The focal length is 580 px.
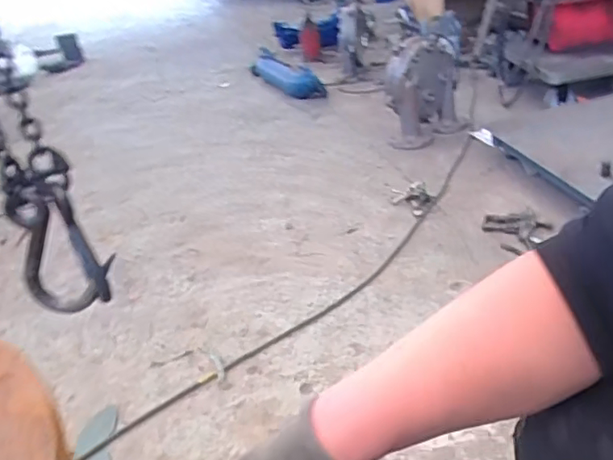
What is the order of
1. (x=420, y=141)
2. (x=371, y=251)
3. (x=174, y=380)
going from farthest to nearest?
(x=420, y=141) > (x=371, y=251) > (x=174, y=380)

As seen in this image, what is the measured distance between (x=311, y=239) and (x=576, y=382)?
124.1 cm

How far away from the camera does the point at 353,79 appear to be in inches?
112.12

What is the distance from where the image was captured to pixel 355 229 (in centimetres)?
163.4

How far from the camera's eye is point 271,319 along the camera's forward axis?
1.364 m

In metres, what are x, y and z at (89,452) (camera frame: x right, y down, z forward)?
(-0.380, 0.394, 1.093)

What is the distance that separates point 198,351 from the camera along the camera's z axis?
1302mm

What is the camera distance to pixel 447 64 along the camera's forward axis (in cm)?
214.6

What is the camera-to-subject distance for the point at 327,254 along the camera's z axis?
1.548 metres

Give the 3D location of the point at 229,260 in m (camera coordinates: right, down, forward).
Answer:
(-0.202, 0.080, 1.590)

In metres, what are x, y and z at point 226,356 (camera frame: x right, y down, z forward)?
(-0.167, 0.267, 1.268)

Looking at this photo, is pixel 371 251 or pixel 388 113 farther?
pixel 388 113

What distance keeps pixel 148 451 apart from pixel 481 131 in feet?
5.079

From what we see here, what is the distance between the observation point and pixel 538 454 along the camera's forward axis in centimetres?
42.6

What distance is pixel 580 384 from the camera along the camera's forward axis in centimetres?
39.7

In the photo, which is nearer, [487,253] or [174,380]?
[174,380]

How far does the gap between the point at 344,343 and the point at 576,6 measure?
1920 mm

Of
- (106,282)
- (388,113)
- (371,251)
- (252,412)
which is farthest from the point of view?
(388,113)

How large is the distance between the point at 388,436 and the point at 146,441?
2.760 ft

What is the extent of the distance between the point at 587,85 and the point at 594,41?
1.762 ft

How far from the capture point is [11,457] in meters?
0.220

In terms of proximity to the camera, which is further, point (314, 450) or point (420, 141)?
point (420, 141)

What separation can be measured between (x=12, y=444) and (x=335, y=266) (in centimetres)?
127.7
